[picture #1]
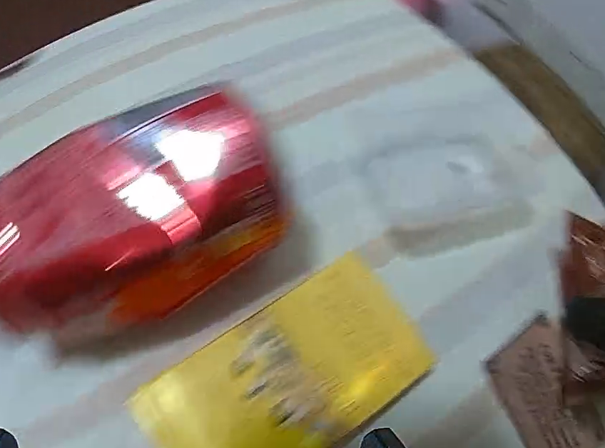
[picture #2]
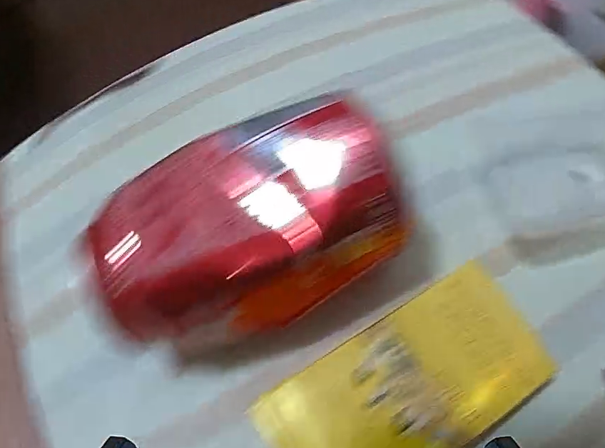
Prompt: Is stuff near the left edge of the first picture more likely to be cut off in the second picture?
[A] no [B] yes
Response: A

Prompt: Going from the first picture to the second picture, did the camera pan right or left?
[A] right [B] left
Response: B

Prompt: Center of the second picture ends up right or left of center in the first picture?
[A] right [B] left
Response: B

